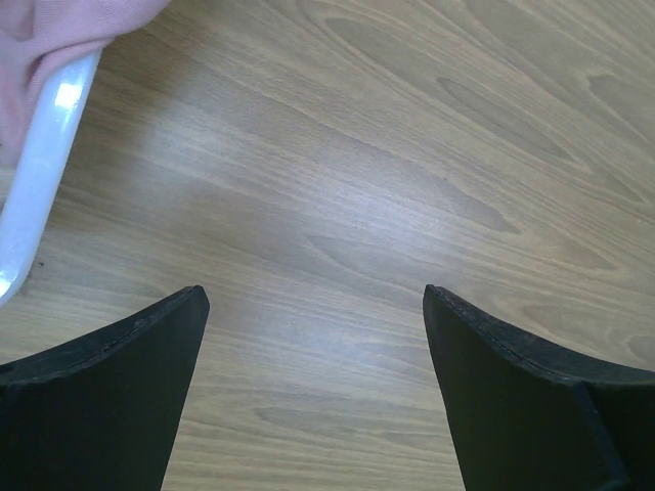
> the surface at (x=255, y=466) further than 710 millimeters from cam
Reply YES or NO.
NO
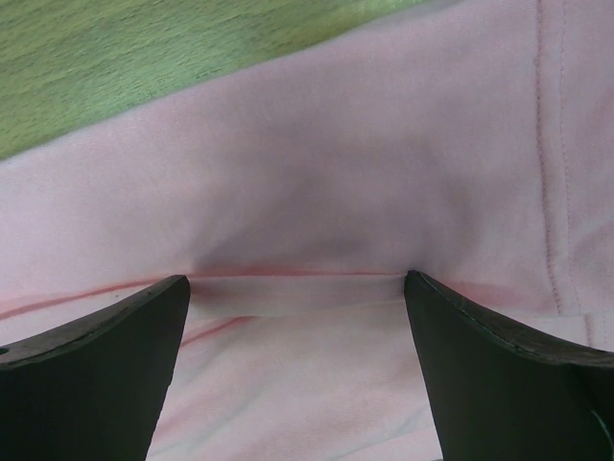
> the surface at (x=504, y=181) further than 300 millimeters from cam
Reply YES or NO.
NO
